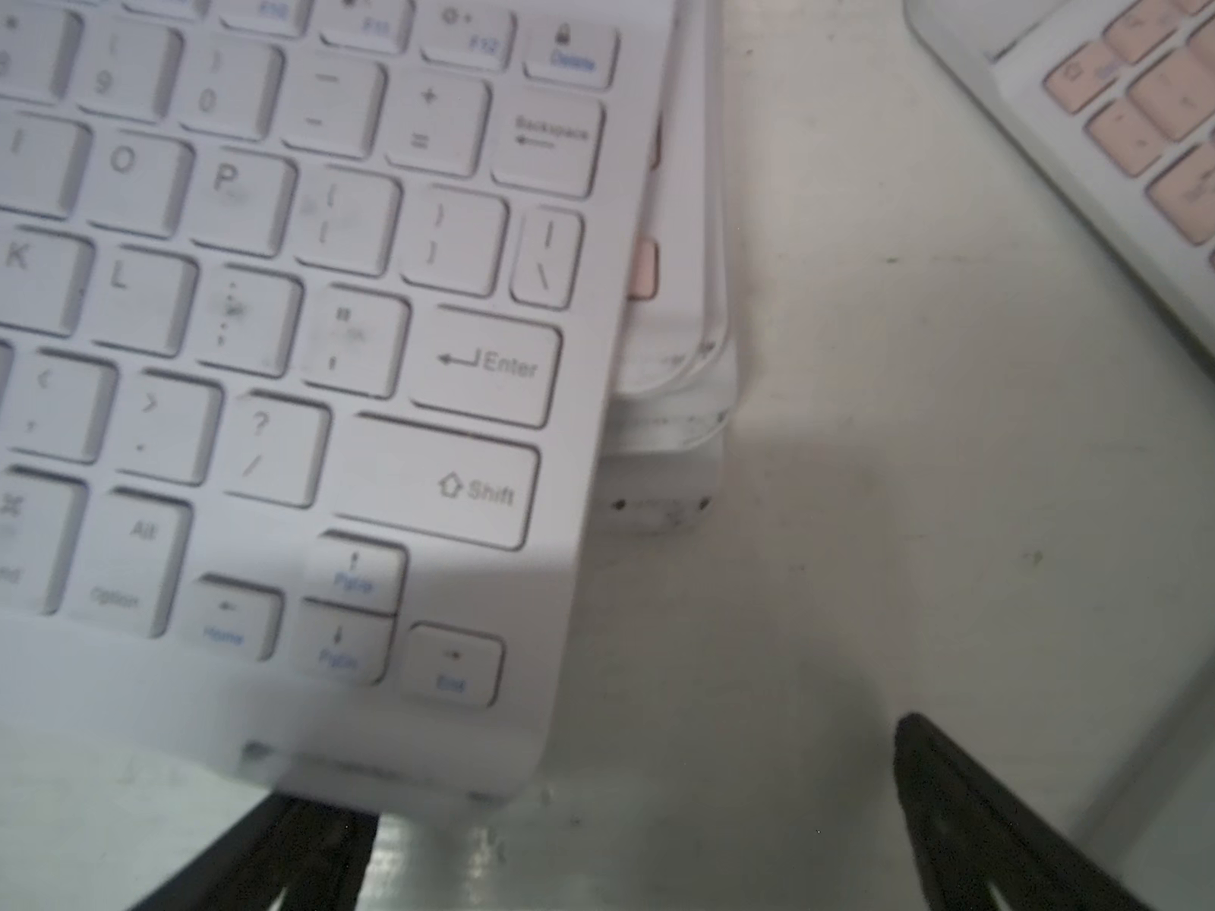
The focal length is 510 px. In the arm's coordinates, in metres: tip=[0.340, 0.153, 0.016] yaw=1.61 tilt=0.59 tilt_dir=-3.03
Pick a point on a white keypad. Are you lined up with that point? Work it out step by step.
White keypad: pixel (241, 333)
Where the gripper would land: (644, 723)
Error right in the picture ≈ -0.068 m
Error up in the picture ≈ 0.067 m
Picture right, in the arm's axes = (cos(yaw), sin(yaw)) = (cos(1.61), sin(1.61)) = (-0.039, 0.999)
Picture up, in the arm's axes = (-sin(yaw), cos(yaw)) = (-0.999, -0.039)
Move = error right × picture right + error up × picture up = -0.068 × (-0.039, 0.999) + 0.067 × (-0.999, -0.039) = (-0.064, -0.071) m
New position = tip + move = (0.340, 0.153) + (-0.064, -0.071) = (0.276, 0.082) m
Distance to move = √((-0.064)² + (-0.071)²) = 0.096 m
Lined up (within 0.02 m)? 0.096 ≥ 0.02, so no
